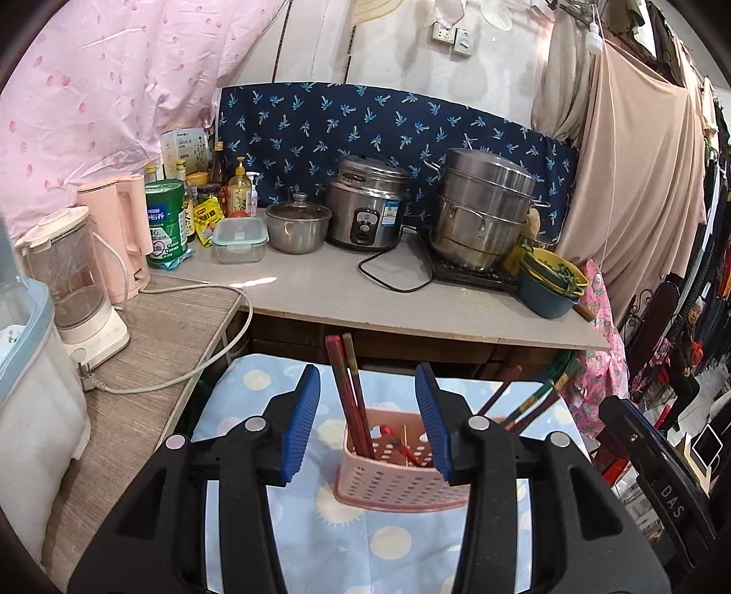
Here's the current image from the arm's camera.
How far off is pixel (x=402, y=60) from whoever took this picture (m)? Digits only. 0.797
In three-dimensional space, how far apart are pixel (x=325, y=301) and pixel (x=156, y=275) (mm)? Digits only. 409
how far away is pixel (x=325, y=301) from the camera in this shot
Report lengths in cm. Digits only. 59.9
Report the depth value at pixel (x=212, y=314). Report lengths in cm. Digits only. 45.2
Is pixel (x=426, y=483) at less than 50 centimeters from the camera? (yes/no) Yes.
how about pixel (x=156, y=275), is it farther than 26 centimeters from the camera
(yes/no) Yes.
